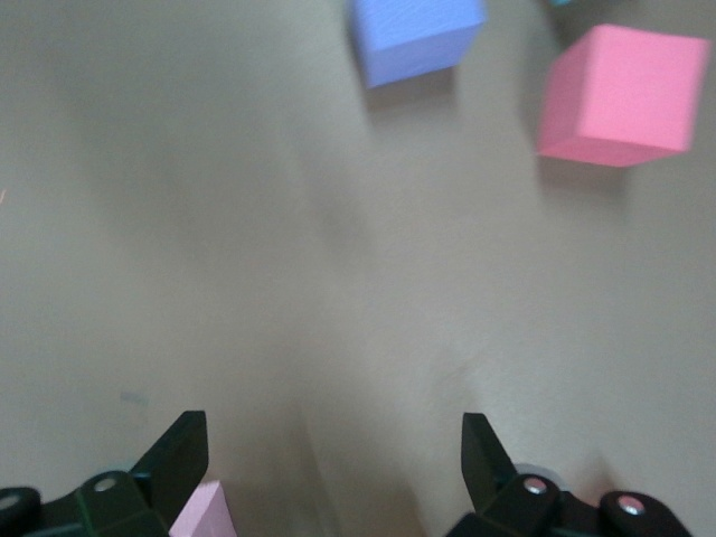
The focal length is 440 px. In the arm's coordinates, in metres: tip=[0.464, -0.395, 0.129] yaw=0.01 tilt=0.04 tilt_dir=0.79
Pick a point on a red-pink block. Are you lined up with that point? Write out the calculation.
Red-pink block: at (624, 84)
Where the gripper would land: (341, 350)
Error right in the picture ≈ 0.158 m
Error up in the picture ≈ 0.157 m
Picture right, in the arm's axes = (cos(yaw), sin(yaw)) = (cos(0.01), sin(0.01)) = (1.000, 0.010)
Picture up, in the arm's axes = (-sin(yaw), cos(yaw)) = (-0.010, 1.000)
Move = error right * picture right + error up * picture up = 0.158 * (1.000, 0.010) + 0.157 * (-0.010, 1.000) = (0.156, 0.159) m
Target = tip + move = (0.464, -0.395) + (0.156, 0.159) = (0.620, -0.236) m
Distance to move = sqrt(0.156^2 + 0.159^2) = 0.223 m
Lined up (within 0.02 m)? 0.223 >= 0.02, so no
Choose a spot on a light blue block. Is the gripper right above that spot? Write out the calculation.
Light blue block: at (406, 38)
Where the gripper would land: (341, 350)
Error right in the picture ≈ 0.039 m
Error up in the picture ≈ 0.182 m
Picture right, in the arm's axes = (cos(yaw), sin(yaw)) = (cos(0.01), sin(0.01)) = (1.000, 0.010)
Picture up, in the arm's axes = (-sin(yaw), cos(yaw)) = (-0.010, 1.000)
Move = error right * picture right + error up * picture up = 0.039 * (1.000, 0.010) + 0.182 * (-0.010, 1.000) = (0.037, 0.182) m
Target = tip + move = (0.464, -0.395) + (0.037, 0.182) = (0.501, -0.213) m
Distance to move = sqrt(0.037^2 + 0.182^2) = 0.186 m
Lined up (within 0.02 m)? 0.186 >= 0.02, so no
